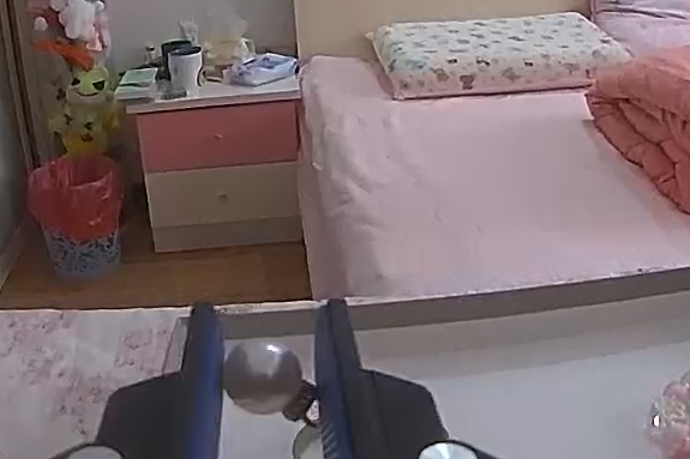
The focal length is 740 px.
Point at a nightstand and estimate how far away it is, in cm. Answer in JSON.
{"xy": [222, 149], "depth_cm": 199.2}
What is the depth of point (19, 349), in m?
0.41
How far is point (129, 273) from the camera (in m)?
2.00
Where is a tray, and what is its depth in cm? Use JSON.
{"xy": [543, 376], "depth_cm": 34.1}
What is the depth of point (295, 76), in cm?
204.6
